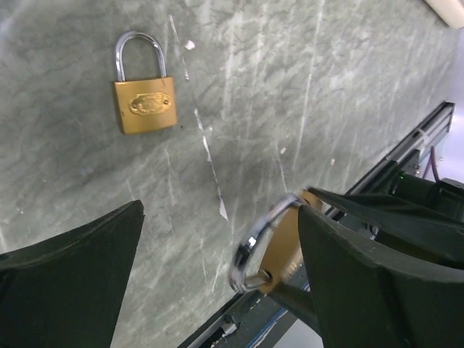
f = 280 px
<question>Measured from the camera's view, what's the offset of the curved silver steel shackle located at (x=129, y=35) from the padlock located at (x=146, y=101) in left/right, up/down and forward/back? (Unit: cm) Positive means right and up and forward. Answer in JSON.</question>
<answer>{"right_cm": -0.8, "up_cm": 3.6, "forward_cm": -0.6}</answer>
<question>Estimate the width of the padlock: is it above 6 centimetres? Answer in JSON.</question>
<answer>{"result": false}</answer>
